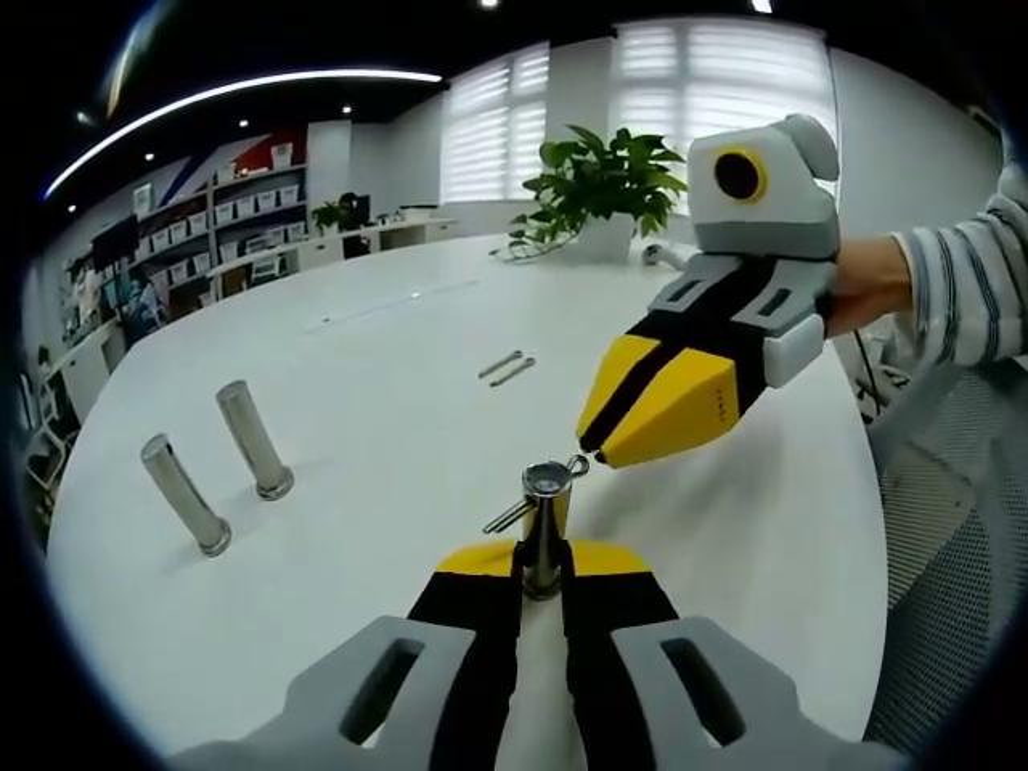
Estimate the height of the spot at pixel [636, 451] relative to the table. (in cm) It's 6.5 centimetres up.
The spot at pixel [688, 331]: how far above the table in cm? It's 8.9 centimetres up.
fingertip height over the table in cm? The tips are 2.0 centimetres up.
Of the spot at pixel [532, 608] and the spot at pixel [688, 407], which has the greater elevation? It's the spot at pixel [688, 407].
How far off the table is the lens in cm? The camera is at 13.1 centimetres.
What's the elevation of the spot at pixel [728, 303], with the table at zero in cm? It's 9.8 centimetres up.
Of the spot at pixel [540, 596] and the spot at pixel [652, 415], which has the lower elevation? The spot at pixel [540, 596] is lower.
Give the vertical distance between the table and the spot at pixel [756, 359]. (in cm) It's 9.1 centimetres up.
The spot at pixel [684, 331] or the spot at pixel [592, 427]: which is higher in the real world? The spot at pixel [684, 331] is higher.
